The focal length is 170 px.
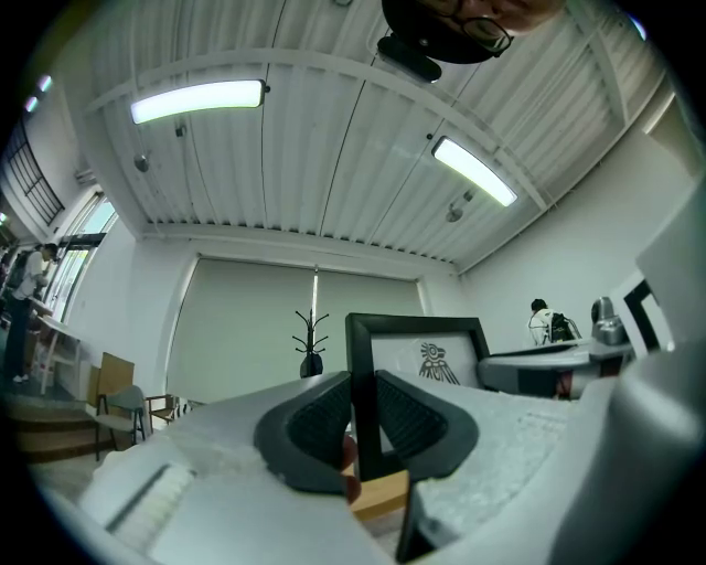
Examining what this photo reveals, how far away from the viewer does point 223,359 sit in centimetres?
142.6

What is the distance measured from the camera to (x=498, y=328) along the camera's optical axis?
2.17 m

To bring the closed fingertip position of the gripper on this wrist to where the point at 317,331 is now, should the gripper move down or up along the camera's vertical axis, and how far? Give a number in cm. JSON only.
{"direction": "down", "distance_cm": 50.5}

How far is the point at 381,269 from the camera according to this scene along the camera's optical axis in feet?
8.26

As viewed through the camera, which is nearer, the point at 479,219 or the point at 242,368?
the point at 242,368

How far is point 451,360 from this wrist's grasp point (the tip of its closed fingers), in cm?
8.4

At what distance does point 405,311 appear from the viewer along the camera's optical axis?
8.032 feet

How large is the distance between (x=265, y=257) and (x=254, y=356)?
124.5 centimetres

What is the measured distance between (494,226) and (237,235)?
371.1cm

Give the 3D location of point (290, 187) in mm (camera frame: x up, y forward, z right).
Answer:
(1028, 1517, -696)

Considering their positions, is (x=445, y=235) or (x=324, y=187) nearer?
(x=324, y=187)

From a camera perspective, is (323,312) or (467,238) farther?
(467,238)

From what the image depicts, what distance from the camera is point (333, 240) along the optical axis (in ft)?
7.41

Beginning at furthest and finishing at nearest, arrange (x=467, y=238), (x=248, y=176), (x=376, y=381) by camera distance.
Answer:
(x=467, y=238)
(x=248, y=176)
(x=376, y=381)

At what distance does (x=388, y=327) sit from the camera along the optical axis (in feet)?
0.42

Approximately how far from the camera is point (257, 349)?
1.61 meters

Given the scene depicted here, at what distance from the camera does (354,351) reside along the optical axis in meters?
0.12

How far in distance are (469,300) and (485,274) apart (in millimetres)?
571

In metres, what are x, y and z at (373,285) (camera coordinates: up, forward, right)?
(-0.001, 2.473, 0.241)

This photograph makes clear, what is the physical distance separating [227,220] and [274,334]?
1.60m

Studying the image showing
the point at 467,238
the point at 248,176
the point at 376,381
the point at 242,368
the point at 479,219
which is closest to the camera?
the point at 376,381

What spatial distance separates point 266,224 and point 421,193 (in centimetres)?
194.4

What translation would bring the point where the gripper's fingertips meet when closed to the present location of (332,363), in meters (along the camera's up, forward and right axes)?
(-0.857, 1.698, -0.295)

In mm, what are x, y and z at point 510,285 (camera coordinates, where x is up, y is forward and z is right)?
(0, 2071, 2408)

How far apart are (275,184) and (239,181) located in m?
0.39

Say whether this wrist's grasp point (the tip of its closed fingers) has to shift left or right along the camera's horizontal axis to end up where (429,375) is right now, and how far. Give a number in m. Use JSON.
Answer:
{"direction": "right", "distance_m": 0.052}

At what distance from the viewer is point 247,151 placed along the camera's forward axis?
1.11m
